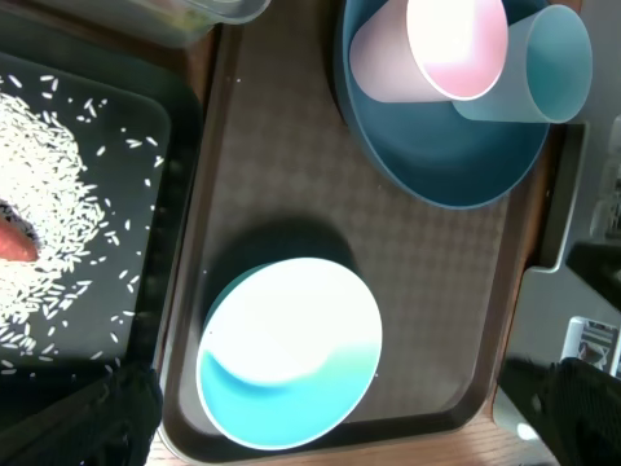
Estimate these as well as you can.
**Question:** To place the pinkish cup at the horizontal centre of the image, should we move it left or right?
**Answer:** left

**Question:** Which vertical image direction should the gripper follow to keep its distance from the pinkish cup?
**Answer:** down

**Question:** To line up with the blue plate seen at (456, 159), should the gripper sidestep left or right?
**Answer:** right

